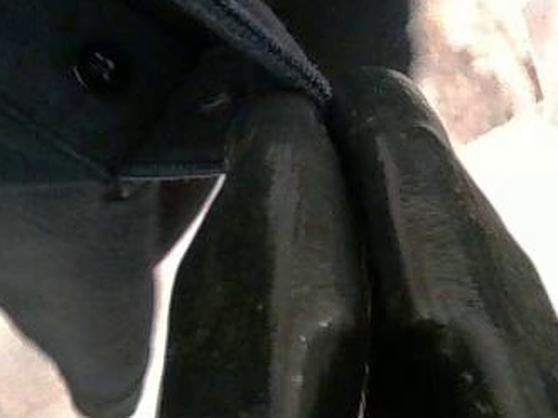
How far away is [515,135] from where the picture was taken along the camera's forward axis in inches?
33.55

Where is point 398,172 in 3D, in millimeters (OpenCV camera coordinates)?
(12, -4, 67)

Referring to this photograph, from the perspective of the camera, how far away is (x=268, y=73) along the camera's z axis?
0.272ft

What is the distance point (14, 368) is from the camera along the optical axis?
702 millimetres

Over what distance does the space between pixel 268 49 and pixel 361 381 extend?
0.039 m

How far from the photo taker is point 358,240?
6.5 cm

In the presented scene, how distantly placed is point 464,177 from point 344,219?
0.015 meters

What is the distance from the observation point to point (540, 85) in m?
0.880

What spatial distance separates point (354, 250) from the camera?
6.3 centimetres

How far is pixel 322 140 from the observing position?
0.073 meters

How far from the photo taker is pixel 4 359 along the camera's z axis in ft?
2.293

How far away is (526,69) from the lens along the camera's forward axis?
885mm

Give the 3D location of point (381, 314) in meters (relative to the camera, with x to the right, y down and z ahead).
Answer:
(0.009, 0.009, 0.061)

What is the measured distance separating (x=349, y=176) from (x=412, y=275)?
15 mm

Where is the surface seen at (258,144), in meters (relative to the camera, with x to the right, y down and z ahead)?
(-0.002, -0.007, 0.069)
